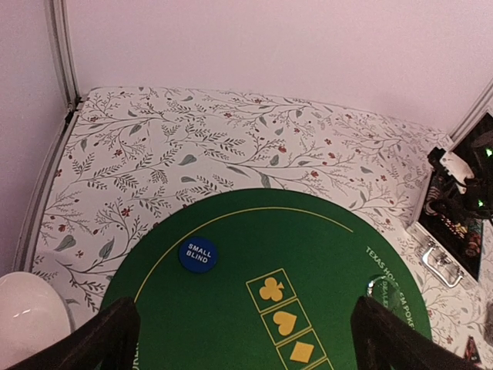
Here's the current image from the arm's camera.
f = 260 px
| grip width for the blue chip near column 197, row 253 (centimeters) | 5 |
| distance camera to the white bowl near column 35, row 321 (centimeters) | 20 |
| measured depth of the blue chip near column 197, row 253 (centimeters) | 32 |
